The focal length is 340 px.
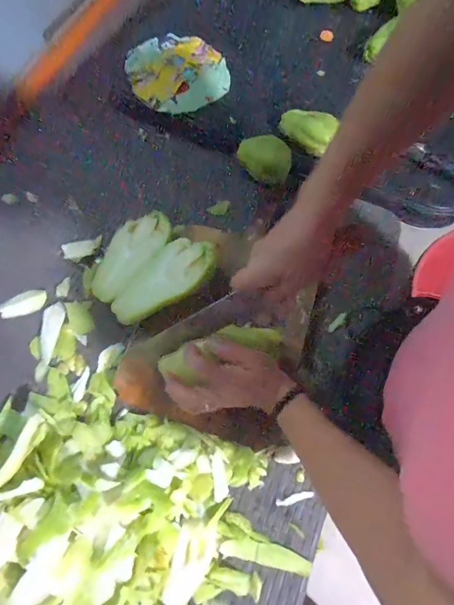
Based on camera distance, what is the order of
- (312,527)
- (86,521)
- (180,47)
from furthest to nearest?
(180,47)
(312,527)
(86,521)

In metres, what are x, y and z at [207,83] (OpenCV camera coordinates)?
(-0.038, -0.436, 0.685)

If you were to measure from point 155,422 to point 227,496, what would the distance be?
0.443 feet

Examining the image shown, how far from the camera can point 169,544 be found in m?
0.409

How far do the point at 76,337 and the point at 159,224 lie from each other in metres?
0.214

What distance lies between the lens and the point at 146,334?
473 mm

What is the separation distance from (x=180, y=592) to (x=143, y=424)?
19.3 centimetres

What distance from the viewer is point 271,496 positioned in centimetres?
44.7

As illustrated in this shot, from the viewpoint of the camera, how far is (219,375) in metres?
0.395

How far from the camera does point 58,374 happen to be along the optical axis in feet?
1.642

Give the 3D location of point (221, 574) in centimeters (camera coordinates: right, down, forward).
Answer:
(-0.7, 32.4, 41.0)

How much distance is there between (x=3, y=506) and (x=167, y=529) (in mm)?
194

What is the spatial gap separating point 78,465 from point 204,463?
0.519 ft

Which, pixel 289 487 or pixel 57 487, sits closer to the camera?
pixel 57 487

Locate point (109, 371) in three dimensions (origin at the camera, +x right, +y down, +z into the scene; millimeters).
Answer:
(-174, 102, 510)

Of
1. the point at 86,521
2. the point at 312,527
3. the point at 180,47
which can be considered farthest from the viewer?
the point at 180,47

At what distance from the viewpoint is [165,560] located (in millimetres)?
406

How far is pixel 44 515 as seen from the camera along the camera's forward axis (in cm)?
39.7

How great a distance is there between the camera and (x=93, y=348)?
52.8cm

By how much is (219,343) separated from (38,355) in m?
0.290

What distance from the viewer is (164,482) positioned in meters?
0.422

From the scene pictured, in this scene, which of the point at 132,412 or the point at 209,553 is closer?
the point at 209,553

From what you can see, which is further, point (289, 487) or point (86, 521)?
point (289, 487)
